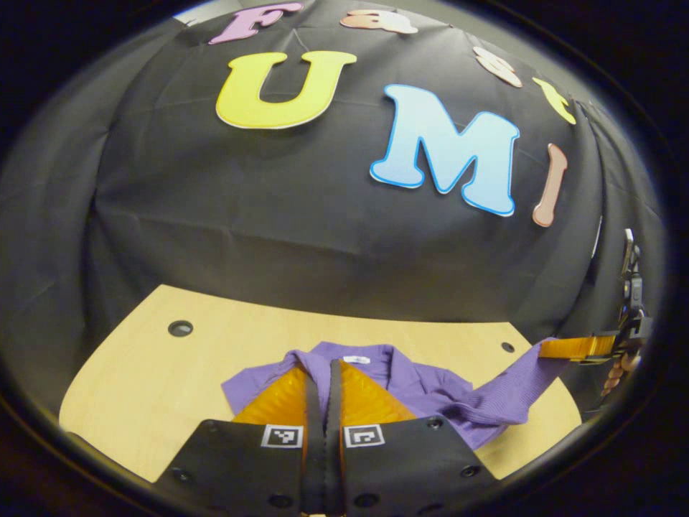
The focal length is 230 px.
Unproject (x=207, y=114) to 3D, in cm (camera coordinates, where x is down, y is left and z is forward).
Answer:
(-46.0, 36.2, 42.8)

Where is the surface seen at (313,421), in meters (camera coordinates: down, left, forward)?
(0.074, 0.010, 0.070)

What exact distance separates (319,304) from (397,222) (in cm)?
32.1

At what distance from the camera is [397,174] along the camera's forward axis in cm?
49.2

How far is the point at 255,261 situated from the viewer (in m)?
0.560

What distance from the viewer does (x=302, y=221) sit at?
1.735ft

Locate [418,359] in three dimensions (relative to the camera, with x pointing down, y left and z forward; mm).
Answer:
(278, -188, 493)

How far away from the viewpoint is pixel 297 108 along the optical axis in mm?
445

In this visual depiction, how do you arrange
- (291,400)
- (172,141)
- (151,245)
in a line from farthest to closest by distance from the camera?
(151,245), (172,141), (291,400)

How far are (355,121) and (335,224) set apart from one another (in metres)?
0.292

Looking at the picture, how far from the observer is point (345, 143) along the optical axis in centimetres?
47.0

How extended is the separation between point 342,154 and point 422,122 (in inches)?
8.95

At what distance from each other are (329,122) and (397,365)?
638mm

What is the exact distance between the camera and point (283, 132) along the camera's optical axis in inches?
17.97

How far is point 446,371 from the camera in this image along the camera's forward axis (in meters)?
0.445

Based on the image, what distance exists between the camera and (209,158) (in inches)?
18.49

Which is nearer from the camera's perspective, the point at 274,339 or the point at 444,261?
the point at 274,339

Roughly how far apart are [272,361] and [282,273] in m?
0.260

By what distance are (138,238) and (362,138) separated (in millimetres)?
760

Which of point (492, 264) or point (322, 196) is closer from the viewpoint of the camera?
point (322, 196)

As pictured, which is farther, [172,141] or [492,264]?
[492,264]

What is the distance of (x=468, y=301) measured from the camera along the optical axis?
2.162 feet

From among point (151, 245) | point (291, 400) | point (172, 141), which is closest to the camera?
point (291, 400)
